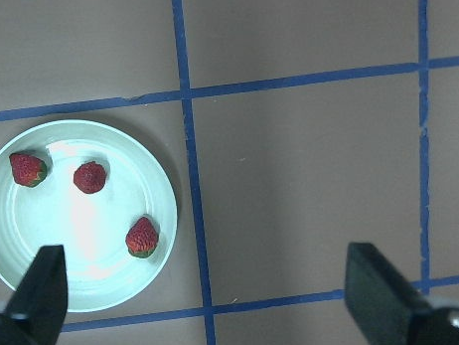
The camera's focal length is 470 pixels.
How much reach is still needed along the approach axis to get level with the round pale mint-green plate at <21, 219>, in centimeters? ~29.6 cm
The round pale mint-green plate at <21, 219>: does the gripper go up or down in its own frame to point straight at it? down
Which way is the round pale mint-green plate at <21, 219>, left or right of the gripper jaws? left
